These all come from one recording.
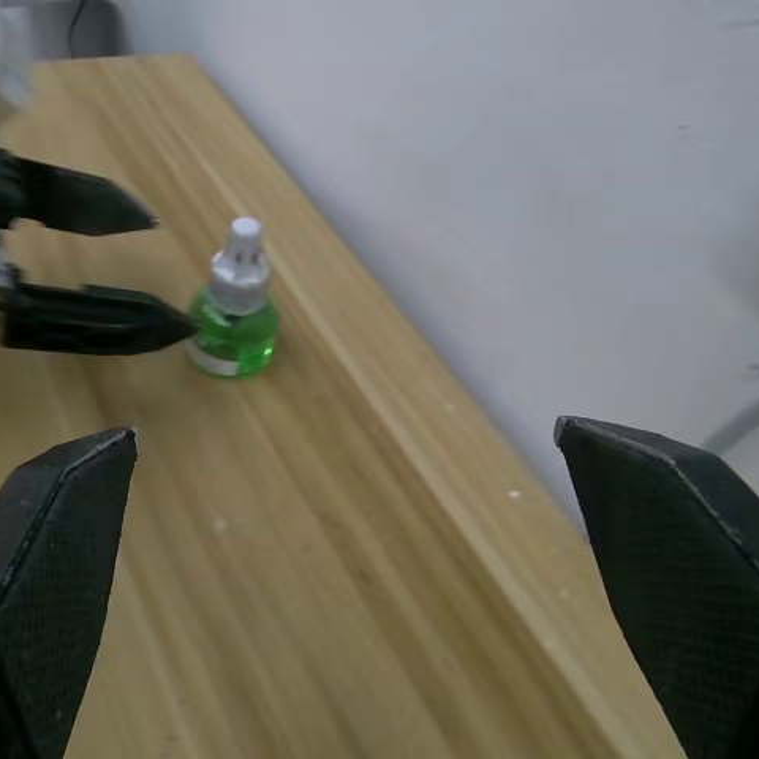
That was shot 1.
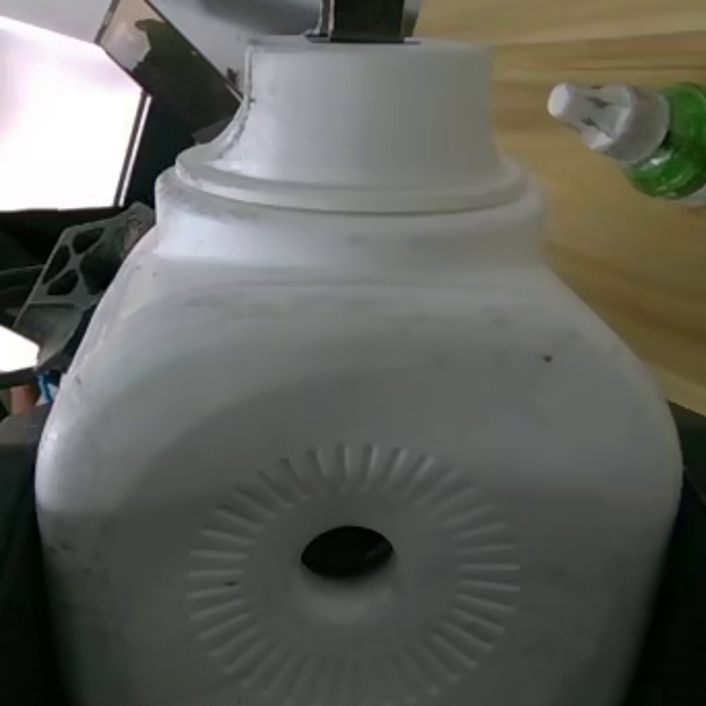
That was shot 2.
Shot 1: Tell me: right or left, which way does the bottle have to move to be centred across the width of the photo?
right

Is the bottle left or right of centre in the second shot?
right

